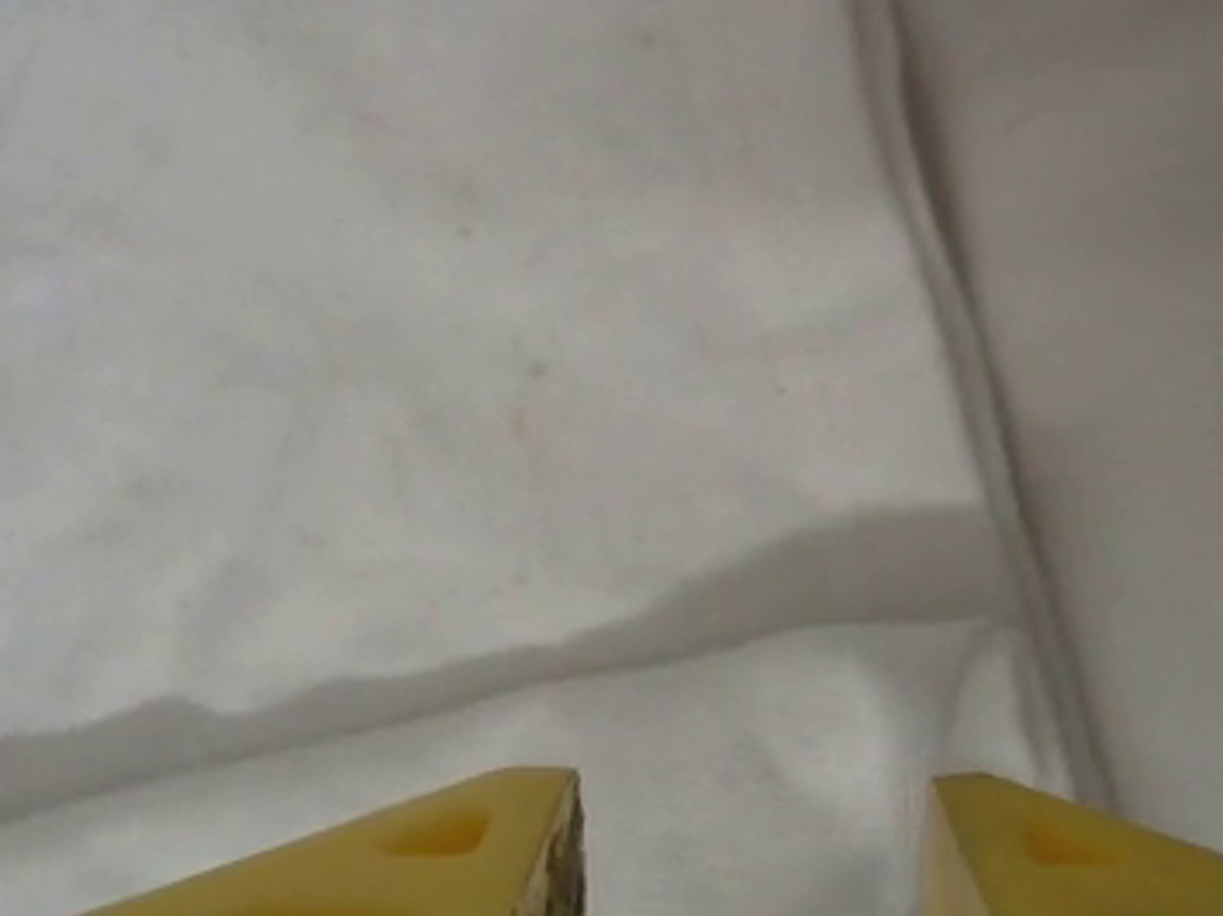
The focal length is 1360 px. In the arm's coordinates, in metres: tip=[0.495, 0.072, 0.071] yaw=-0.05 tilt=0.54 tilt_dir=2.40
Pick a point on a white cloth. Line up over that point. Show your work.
White cloth: pixel (278, 264)
Going straight down, the gripper lands at: (963, 613)
Error right in the picture ≈ -0.091 m
Error up in the picture ≈ 0.034 m
Picture right, in the arm's axes = (cos(yaw), sin(yaw)) = (cos(-0.05), sin(-0.05)) = (0.999, -0.050)
Picture up, in the arm's axes = (-sin(yaw), cos(yaw)) = (0.050, 0.999)
Move = error right × picture right + error up × picture up = -0.091 × (0.999, -0.050) + 0.034 × (0.050, 0.999) = (-0.089, 0.039) m
Target = tip + move = (0.495, 0.072) + (-0.089, 0.039) = (0.406, 0.111) m
Distance to move = √((-0.089)² + 0.039²) = 0.097 m
Lined up before the move (within 0.02 m)? 0.097 ≥ 0.02, so no
